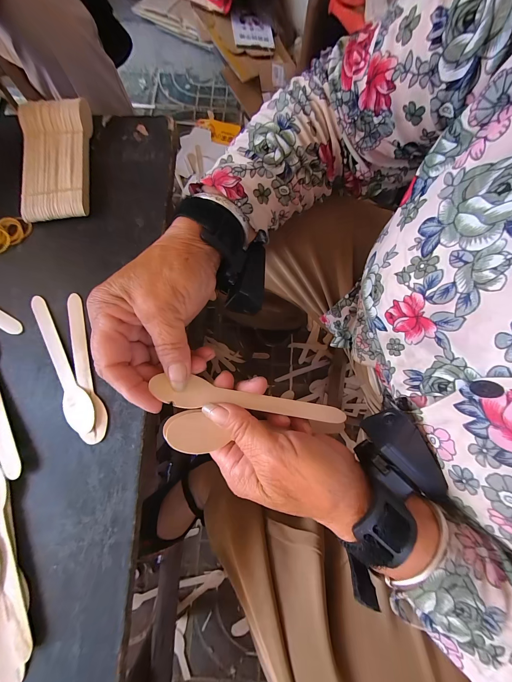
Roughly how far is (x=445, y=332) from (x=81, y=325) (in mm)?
325

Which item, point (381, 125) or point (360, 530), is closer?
point (360, 530)

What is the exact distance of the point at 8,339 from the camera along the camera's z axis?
265 mm

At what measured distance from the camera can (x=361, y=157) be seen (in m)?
0.239

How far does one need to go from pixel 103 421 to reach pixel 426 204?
12.71 inches

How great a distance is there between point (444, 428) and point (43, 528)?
33.7 cm

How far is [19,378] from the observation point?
258 mm

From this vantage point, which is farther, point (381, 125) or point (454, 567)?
point (381, 125)

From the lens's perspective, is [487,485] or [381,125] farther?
[381,125]

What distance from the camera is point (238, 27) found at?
33.67 inches

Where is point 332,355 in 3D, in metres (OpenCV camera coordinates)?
(0.206, 0.039, 0.693)

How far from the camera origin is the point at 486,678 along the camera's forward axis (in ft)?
0.498

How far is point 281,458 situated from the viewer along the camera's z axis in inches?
6.23

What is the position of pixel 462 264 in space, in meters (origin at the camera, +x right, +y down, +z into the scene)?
(0.127, -0.047, 0.159)

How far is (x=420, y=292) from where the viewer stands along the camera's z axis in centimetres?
18.1

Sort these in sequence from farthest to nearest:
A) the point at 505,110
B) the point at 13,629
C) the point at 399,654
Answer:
the point at 13,629, the point at 399,654, the point at 505,110

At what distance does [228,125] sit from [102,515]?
43.26 inches

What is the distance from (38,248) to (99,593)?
1.146 ft

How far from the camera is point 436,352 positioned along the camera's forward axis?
175 mm

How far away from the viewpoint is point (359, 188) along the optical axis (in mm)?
283

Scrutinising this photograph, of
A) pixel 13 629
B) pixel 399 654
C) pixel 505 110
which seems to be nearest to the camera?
pixel 505 110

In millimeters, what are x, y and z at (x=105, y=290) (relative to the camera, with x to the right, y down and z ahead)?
(-99, -33, 169)

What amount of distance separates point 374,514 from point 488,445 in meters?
0.081
